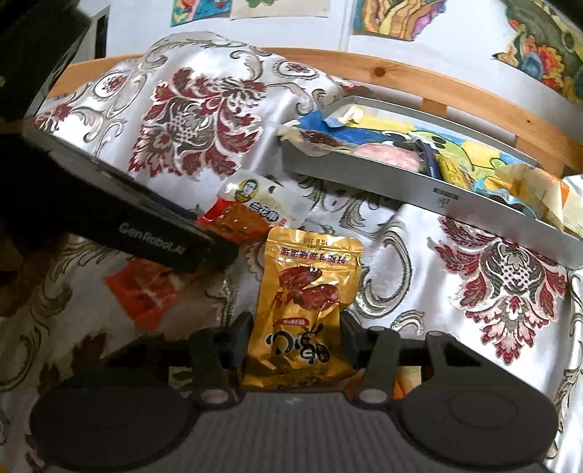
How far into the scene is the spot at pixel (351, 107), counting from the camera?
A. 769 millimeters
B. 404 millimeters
B
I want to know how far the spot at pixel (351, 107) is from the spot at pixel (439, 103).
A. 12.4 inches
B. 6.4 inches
B
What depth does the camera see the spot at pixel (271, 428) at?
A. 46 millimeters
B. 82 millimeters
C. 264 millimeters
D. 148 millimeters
A
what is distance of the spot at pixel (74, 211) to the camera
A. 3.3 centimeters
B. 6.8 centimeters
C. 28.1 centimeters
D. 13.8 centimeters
B
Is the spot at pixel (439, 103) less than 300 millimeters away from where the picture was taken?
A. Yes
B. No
B
